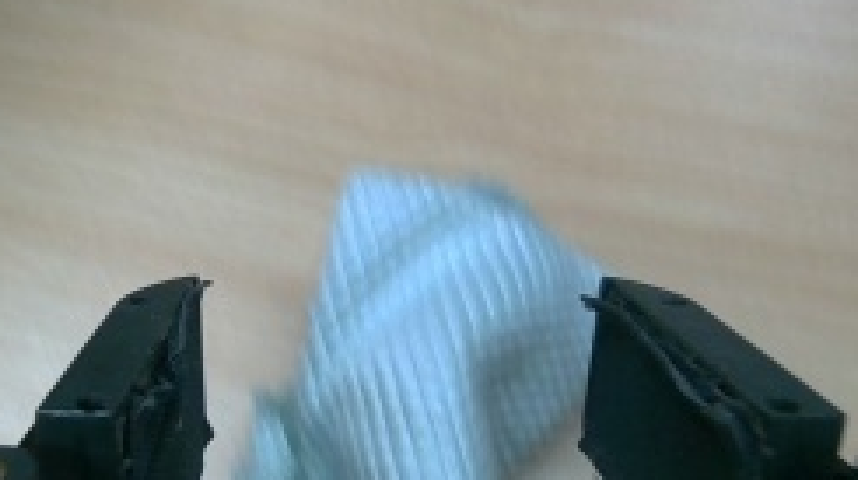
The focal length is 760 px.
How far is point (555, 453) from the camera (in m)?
0.142
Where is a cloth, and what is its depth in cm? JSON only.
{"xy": [439, 383], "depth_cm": 11.0}
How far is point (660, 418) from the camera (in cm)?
8.4
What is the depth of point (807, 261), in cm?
17.3
